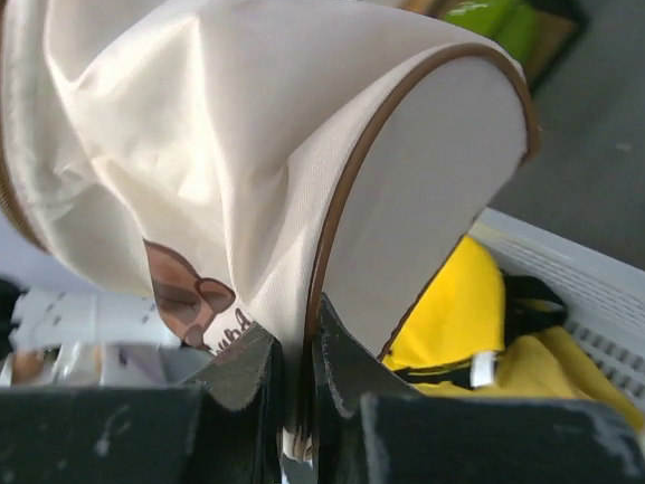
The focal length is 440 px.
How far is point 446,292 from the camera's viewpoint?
1.307ft

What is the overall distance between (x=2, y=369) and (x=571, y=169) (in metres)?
0.744

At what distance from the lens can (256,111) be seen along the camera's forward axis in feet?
0.385

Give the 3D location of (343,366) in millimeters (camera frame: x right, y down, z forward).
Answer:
(4, 24, 85)

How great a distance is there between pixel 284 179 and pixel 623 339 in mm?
319

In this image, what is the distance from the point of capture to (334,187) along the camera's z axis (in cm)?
10.4

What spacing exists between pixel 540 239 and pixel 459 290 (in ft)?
0.338

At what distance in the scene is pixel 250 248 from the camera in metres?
0.116

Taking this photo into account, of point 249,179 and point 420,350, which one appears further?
point 420,350

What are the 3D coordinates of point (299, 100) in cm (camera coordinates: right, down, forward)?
(-0.6, -3.9, 12.0)

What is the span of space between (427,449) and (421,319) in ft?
1.294

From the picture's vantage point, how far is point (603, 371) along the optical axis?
32.7 centimetres

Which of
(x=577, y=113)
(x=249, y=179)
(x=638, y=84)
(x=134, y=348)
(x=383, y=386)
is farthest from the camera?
(x=134, y=348)

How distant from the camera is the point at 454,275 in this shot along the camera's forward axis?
39.1 cm

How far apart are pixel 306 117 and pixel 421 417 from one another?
101mm

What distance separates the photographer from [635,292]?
24.3cm

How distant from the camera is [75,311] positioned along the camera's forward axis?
532mm

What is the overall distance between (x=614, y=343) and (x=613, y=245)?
78 millimetres

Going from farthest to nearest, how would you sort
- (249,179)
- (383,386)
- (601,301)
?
(601,301), (249,179), (383,386)

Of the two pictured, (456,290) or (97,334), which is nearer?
(456,290)

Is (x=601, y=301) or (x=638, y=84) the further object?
(x=638, y=84)

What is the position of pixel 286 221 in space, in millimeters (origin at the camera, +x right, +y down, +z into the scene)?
(-9, -5, 113)

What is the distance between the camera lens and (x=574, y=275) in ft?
0.960
